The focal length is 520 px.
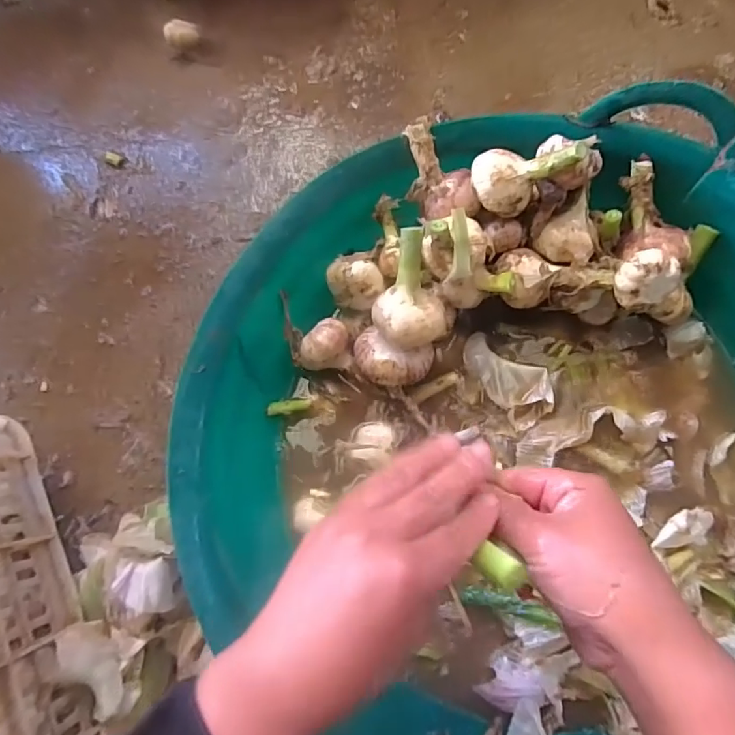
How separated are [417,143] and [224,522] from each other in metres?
0.351

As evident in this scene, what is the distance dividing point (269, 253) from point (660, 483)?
15.59 inches

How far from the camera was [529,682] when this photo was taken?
0.421m

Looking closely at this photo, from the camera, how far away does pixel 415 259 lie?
1.371 feet

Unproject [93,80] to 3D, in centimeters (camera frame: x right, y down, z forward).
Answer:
(-39.4, -41.5, 73.1)

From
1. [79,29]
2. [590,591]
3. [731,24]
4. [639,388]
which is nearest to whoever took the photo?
[590,591]

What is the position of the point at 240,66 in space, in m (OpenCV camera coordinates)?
(-0.180, -0.428, 0.712)

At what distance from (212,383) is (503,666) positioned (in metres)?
0.325

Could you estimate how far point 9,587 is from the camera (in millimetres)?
442

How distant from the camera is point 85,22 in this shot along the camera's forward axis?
770mm

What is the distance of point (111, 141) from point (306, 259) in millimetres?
428

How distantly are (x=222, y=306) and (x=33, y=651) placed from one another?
30.9 centimetres

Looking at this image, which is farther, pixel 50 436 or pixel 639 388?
pixel 50 436

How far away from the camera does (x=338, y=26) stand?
71.9 centimetres

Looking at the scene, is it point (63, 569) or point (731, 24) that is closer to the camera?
point (63, 569)

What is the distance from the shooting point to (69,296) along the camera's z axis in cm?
62.2

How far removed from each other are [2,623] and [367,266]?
0.403 meters

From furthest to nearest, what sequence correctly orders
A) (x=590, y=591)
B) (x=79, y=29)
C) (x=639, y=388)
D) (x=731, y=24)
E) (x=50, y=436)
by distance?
(x=79, y=29) → (x=731, y=24) → (x=50, y=436) → (x=639, y=388) → (x=590, y=591)

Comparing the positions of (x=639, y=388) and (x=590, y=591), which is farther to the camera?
(x=639, y=388)

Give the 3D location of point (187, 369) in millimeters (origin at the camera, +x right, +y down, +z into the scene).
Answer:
(-139, 0, 407)

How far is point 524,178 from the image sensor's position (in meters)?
0.415

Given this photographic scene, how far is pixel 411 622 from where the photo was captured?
234 millimetres

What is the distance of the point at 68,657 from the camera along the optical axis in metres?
0.432
